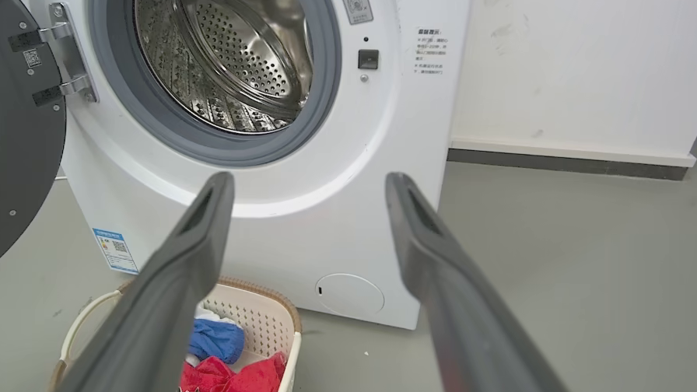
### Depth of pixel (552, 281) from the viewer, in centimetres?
80.7cm

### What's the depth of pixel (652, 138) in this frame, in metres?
1.022m

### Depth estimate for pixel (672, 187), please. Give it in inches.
41.2in

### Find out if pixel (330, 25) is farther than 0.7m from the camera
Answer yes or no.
no

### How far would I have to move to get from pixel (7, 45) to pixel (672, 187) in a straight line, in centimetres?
139.1cm

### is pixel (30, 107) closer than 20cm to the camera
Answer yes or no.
no

